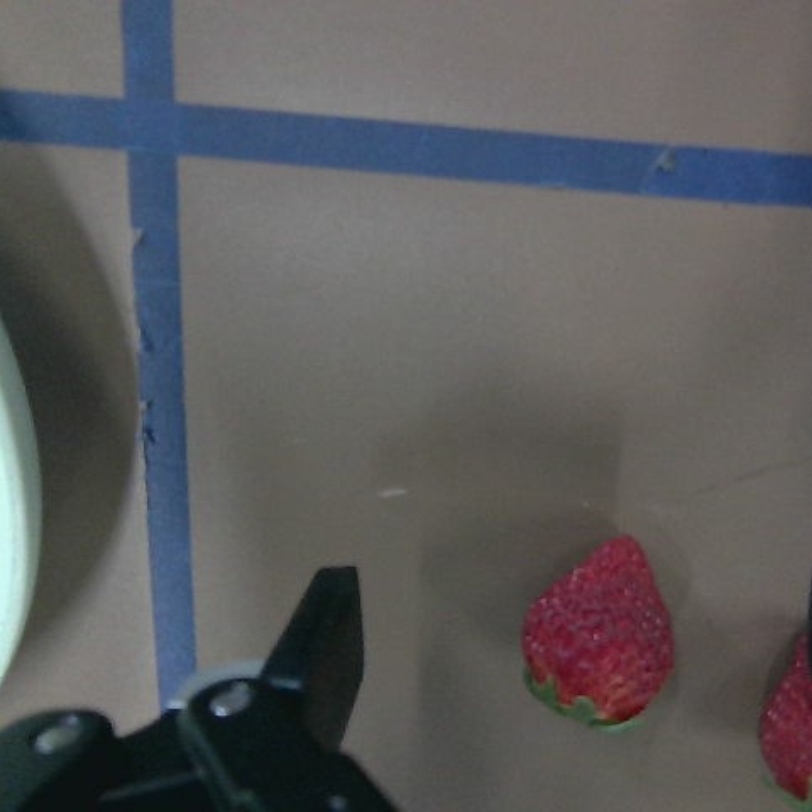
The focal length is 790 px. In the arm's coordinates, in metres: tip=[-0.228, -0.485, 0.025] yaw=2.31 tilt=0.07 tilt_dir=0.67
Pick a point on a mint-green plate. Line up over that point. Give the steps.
Mint-green plate: pixel (7, 499)
Going straight down, the gripper lands at: (582, 590)
Offset right in the image ≈ -0.116 m
Offset up in the image ≈ 0.020 m
Image right, in the arm's axes = (cos(yaw), sin(yaw)) = (cos(2.31), sin(2.31)) = (-0.674, 0.739)
Image up, in the arm's axes = (-sin(yaw), cos(yaw)) = (-0.739, -0.674)
Move = offset right × image right + offset up × image up = -0.116 × (-0.674, 0.739) + 0.020 × (-0.739, -0.674) = (0.063, -0.099) m
New position = tip + move = (-0.228, -0.485) + (0.063, -0.099) = (-0.165, -0.584) m
Distance to move = √(0.063² + (-0.099)²) = 0.117 m
Already lined up (within 0.02 m)? 0.117 ≥ 0.02, so no
